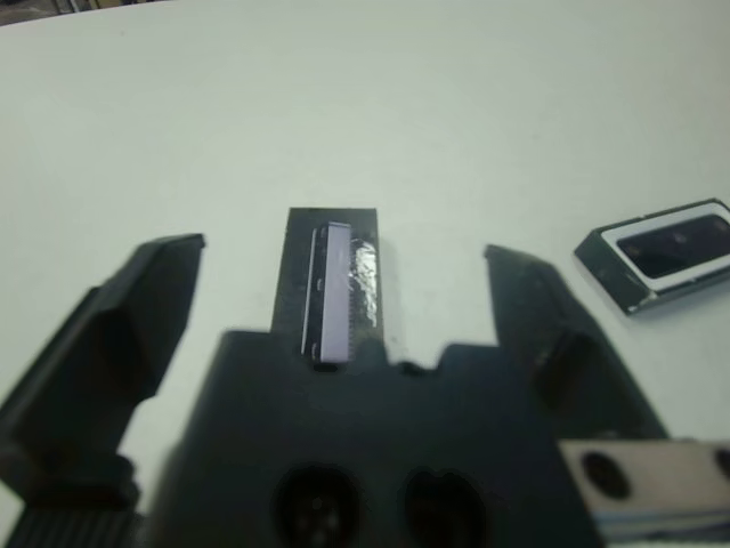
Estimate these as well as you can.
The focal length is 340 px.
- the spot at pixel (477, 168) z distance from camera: 10.7in
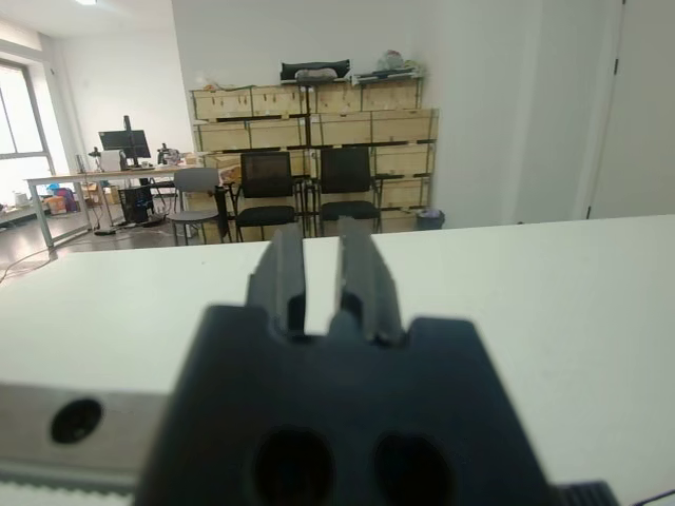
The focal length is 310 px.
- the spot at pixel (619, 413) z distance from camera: 8.6in
